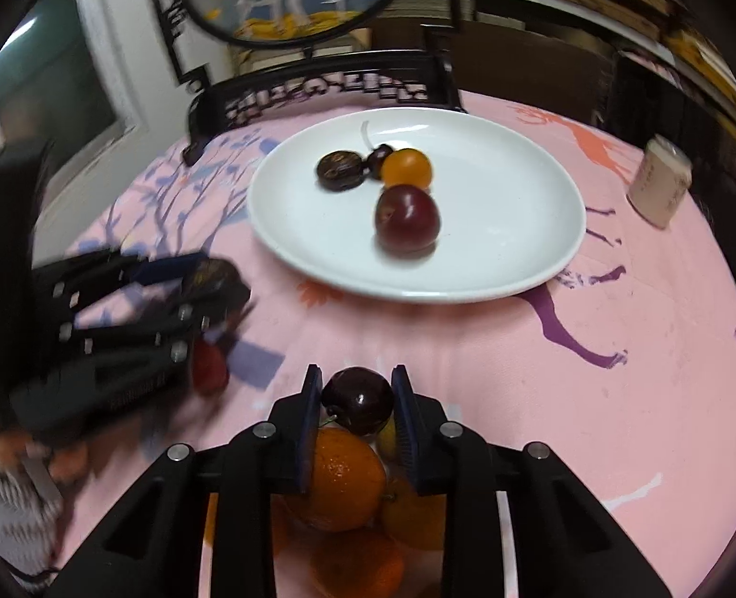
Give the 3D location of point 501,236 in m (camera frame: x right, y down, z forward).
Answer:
(0.093, -0.043, 0.187)

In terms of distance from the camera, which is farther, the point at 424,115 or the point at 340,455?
the point at 424,115

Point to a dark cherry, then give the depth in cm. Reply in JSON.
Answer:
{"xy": [358, 400], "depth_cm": 10.0}

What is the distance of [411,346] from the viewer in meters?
0.153

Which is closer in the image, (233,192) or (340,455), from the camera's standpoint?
(340,455)

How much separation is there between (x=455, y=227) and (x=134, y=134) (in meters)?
1.320

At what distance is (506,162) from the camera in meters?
0.232

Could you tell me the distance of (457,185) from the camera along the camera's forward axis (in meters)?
0.226

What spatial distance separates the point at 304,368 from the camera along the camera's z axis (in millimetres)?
150

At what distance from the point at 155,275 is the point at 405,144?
0.252 meters

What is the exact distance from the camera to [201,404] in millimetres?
141

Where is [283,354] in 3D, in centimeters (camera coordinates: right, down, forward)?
(-4.6, 3.0, 15.6)

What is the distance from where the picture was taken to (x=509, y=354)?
5.72 inches

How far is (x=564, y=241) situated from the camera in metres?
0.152

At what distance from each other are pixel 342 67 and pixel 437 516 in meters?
0.446

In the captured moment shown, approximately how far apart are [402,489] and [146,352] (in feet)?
0.352

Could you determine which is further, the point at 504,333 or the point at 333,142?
the point at 333,142

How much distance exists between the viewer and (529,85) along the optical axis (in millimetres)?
666
